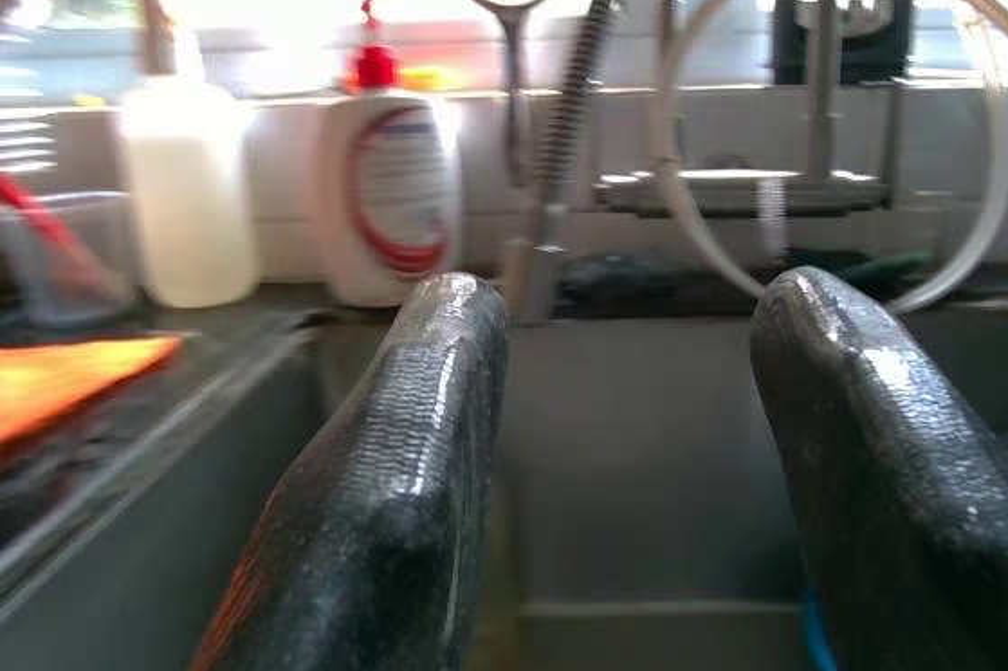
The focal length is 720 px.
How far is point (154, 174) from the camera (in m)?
0.440
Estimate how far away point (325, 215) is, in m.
0.431
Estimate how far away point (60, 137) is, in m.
0.476
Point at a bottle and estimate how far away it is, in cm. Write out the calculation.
Pixel: (386, 184)
Edge pixels: (378, 16), (392, 305)
Size in the image = √((392 − 378)² + (305 − 16)²) = 289 px
Real size ≈ 17.5 cm
Distance = focal length × real size ÷ size in the image = 720 × 17.5 ÷ 289 = 43.6 cm
